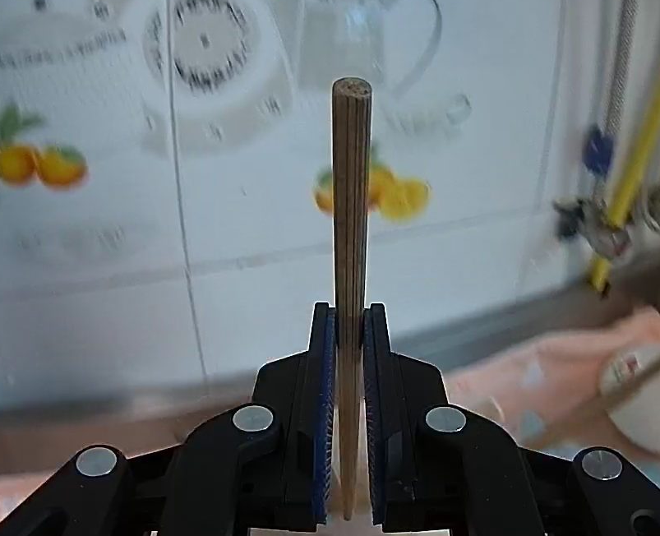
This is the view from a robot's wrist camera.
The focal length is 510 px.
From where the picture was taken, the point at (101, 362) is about 372mm away.
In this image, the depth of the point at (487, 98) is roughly 383mm.
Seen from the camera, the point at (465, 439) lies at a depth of 79mm.
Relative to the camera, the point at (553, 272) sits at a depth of 528mm.
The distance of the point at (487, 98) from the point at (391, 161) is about 99mm.
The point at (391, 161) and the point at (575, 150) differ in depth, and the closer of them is the point at (391, 161).
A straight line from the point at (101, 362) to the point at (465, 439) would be 360mm long.
